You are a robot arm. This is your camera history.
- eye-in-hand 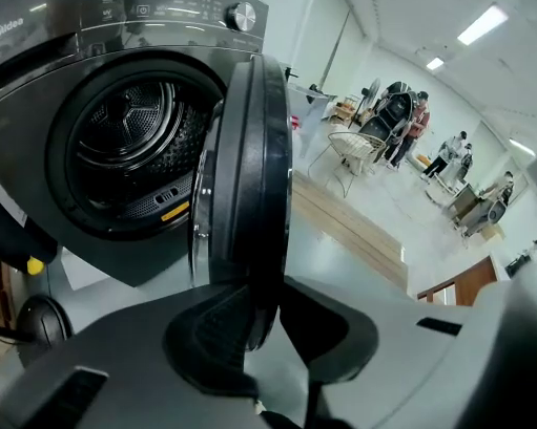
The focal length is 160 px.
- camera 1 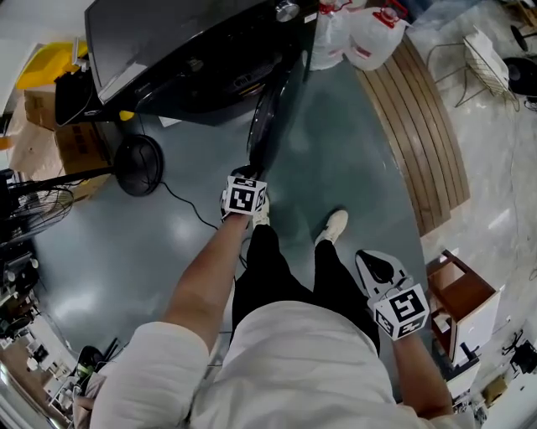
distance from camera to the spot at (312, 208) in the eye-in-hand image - 45.3 inches.
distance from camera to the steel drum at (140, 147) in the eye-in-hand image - 21.1 inches.
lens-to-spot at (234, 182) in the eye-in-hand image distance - 3.2 inches.
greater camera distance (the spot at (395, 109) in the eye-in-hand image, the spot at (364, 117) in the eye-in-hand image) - The spot at (364, 117) in the eye-in-hand image.
